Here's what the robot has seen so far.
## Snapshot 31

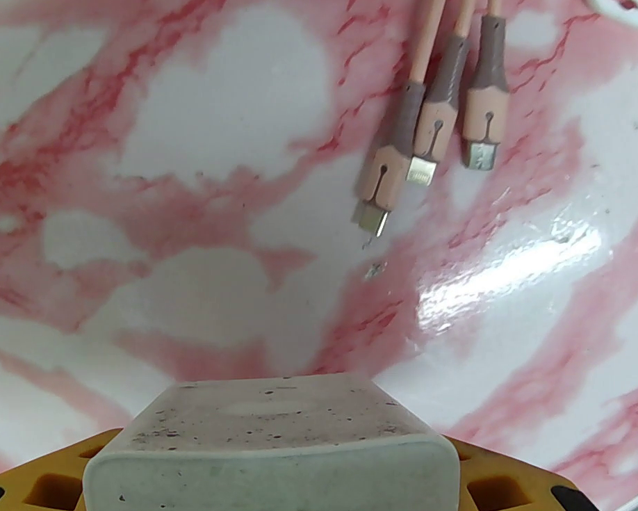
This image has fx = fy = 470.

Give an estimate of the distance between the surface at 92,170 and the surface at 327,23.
7.3 centimetres.

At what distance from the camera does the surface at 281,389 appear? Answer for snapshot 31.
9.6 centimetres.

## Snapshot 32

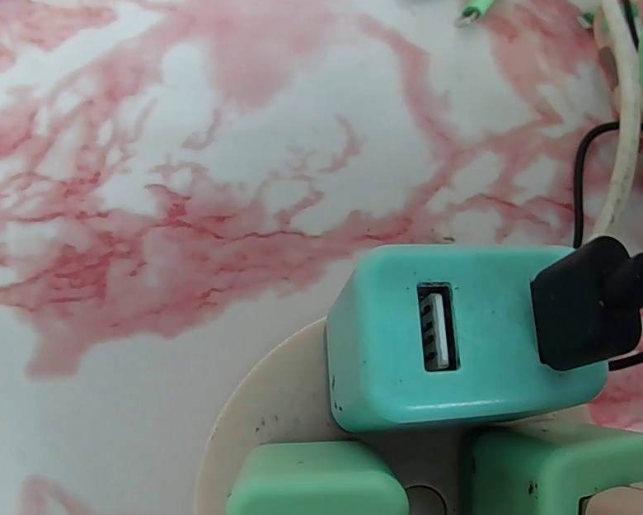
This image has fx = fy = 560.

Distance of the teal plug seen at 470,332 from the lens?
7.8 centimetres.

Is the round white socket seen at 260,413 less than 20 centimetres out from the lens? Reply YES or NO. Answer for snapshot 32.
YES.

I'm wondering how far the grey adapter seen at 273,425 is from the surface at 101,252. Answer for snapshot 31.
7.8 centimetres.

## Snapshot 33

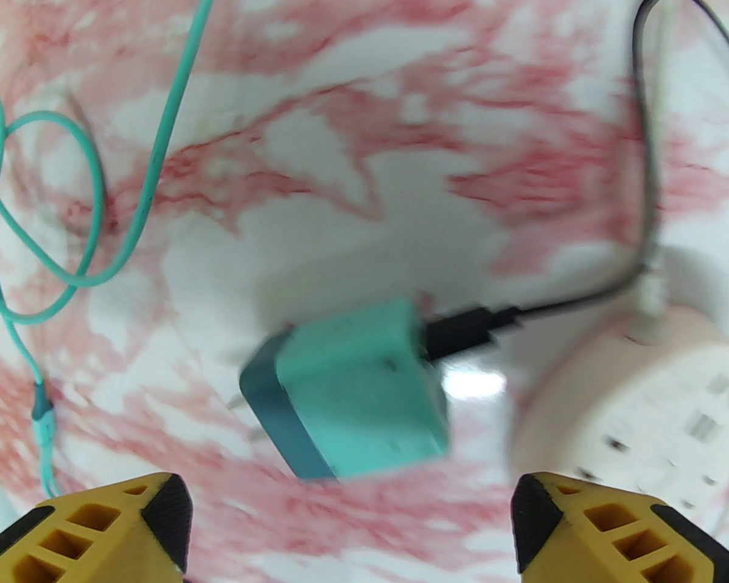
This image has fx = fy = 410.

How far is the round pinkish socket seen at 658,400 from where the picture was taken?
8.5 centimetres.

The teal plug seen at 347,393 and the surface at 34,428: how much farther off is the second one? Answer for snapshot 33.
4.9 centimetres.

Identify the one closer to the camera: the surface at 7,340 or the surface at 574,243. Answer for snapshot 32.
The surface at 7,340.

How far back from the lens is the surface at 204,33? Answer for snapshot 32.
16.8 centimetres.

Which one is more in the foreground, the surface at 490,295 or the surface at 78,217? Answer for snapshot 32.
The surface at 490,295.

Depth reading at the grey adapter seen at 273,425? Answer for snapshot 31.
7.0 centimetres.

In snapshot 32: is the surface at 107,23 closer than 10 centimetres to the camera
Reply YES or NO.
NO.

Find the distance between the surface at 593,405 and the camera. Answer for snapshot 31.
14.0 centimetres.

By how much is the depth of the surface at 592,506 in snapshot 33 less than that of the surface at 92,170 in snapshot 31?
4.4 centimetres.

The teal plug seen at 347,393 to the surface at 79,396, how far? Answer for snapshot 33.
13.6 centimetres.

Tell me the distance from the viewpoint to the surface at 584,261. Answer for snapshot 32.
7.0 centimetres.

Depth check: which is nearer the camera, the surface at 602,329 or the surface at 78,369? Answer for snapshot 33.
The surface at 602,329.

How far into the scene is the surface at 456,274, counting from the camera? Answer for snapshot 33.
11.0 centimetres.

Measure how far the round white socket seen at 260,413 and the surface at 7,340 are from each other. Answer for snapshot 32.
8.5 centimetres.

